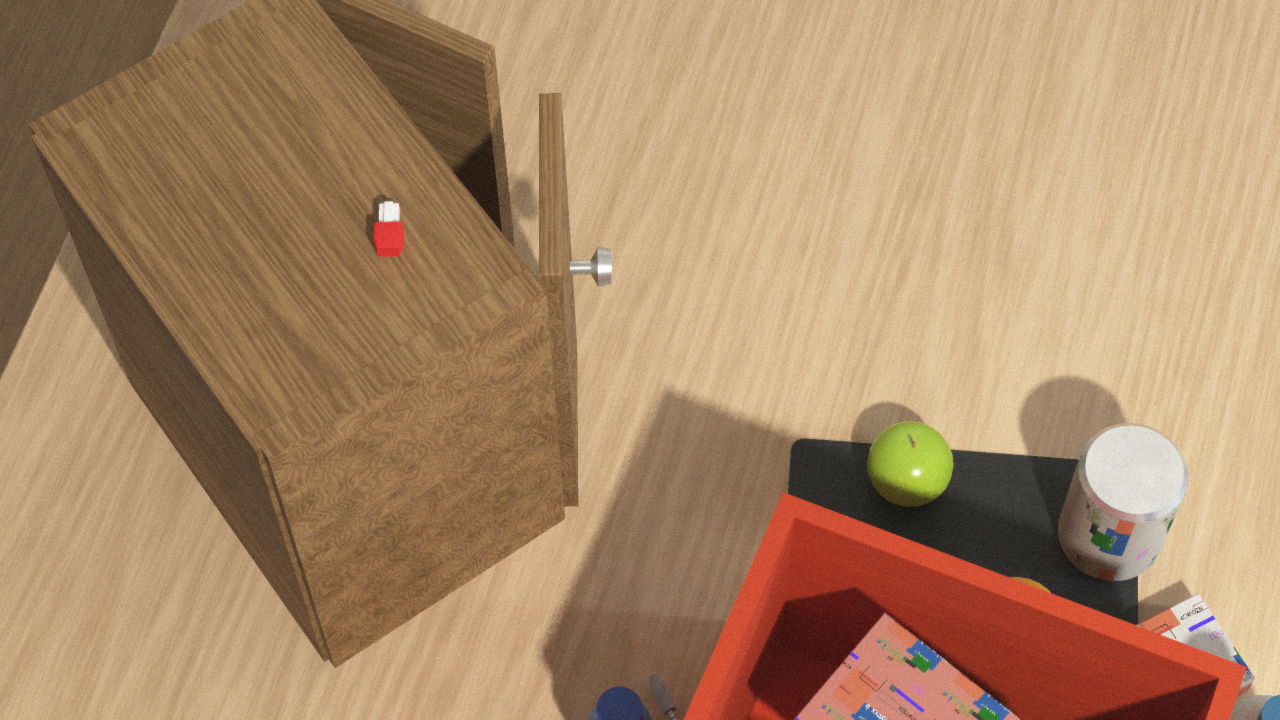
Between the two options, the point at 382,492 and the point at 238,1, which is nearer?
the point at 382,492

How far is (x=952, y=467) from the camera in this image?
1.797m

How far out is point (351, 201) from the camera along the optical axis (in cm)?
154.9

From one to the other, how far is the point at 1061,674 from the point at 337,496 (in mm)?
472

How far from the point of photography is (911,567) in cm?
156.9

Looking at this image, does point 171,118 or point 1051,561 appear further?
point 1051,561

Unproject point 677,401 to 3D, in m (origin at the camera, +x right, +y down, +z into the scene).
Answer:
(0.028, 0.031, 1.863)

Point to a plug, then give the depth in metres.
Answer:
(388, 231), 1.523 metres

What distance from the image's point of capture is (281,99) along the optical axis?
158.5 cm

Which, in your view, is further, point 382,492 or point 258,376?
point 382,492

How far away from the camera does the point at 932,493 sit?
1.787m

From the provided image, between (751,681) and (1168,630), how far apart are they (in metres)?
0.299

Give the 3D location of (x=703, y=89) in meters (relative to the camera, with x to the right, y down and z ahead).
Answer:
(0.050, -0.212, 1.991)

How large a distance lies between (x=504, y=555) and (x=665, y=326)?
0.722 feet

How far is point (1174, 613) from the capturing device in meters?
1.749

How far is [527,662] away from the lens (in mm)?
1768

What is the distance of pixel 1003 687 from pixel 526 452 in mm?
351

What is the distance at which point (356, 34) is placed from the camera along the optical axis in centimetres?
164.8
